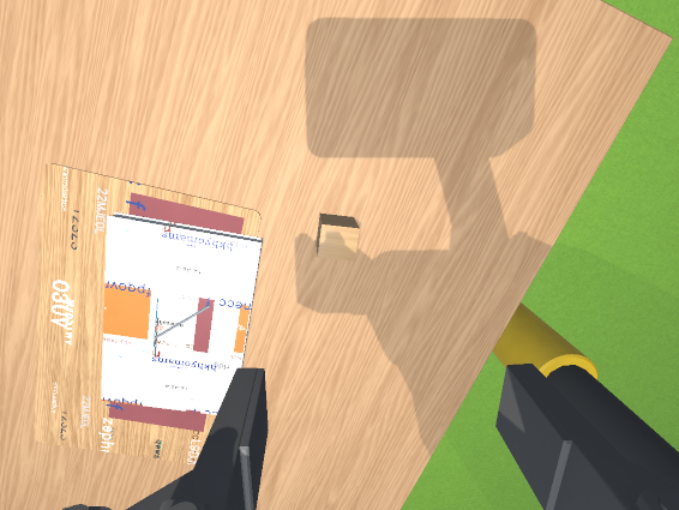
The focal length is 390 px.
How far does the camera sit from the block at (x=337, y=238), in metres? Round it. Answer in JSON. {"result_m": 0.39}
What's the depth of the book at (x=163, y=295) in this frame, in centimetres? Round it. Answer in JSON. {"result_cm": 43}
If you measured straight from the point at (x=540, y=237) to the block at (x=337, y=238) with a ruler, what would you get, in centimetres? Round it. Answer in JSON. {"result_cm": 25}
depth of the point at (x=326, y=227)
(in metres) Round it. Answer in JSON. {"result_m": 0.39}
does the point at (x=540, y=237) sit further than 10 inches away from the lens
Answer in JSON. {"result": true}
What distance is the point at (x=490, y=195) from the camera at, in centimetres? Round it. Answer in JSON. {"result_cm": 45}
